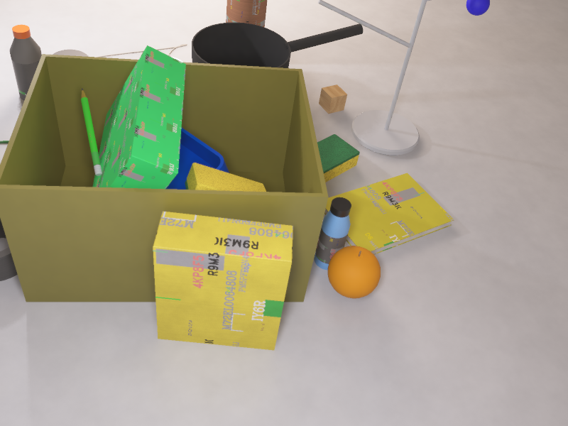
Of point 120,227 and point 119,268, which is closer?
point 120,227

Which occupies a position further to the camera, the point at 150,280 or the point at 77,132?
the point at 77,132

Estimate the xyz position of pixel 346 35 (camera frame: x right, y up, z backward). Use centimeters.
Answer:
(13.3, 37.4, -125.1)

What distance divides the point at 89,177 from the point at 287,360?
0.481 metres

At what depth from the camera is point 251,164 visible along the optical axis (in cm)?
108.1

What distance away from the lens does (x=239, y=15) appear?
128.2 cm

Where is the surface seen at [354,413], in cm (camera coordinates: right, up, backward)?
(9.3, -26.4, -78.0)

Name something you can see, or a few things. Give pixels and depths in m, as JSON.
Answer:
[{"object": "book", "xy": [391, 214], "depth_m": 1.042}, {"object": "pen", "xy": [91, 134], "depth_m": 0.832}, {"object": "block", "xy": [332, 99], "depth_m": 1.237}, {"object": "box", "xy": [144, 126], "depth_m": 0.754}]

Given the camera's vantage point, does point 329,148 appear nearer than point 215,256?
No

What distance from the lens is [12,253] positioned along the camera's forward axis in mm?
768

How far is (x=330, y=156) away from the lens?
1.104 meters

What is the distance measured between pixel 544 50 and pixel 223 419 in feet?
4.405

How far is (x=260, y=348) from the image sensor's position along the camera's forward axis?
32.67 inches

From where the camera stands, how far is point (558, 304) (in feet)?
3.139

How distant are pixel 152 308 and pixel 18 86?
23.00 inches

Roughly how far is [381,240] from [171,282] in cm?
40.1

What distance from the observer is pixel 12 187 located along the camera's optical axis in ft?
2.273

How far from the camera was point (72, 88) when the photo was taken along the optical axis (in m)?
0.937
